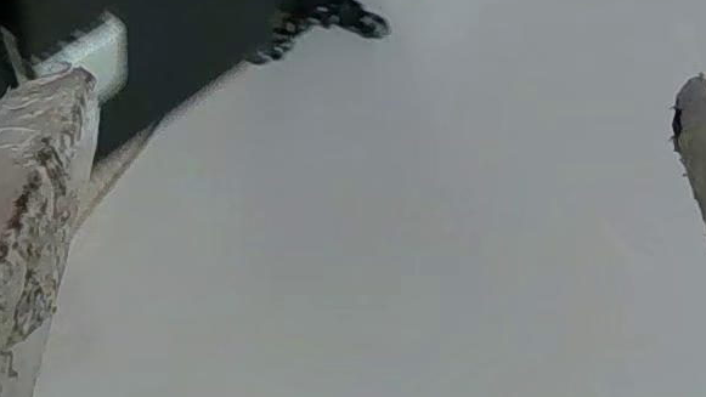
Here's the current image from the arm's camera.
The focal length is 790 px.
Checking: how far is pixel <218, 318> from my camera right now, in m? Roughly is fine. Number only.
0.48
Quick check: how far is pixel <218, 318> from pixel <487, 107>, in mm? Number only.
209
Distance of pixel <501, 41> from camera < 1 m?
yes
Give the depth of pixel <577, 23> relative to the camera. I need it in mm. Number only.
480
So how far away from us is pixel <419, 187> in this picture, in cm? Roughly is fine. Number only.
47
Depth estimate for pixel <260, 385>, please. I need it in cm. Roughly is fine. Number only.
46
